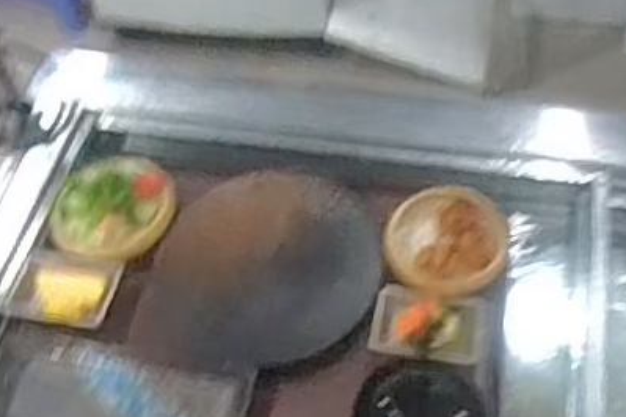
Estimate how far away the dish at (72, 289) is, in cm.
78.0
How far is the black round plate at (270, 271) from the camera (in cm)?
80.2
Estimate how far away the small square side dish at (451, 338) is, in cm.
75.6
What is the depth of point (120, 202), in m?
0.812
